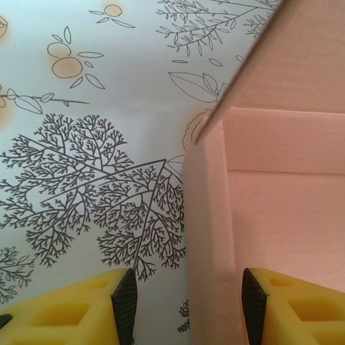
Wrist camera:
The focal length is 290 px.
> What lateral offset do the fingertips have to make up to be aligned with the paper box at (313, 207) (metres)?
Right by 0.056 m
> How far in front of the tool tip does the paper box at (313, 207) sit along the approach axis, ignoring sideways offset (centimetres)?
Approx. 3.8 cm
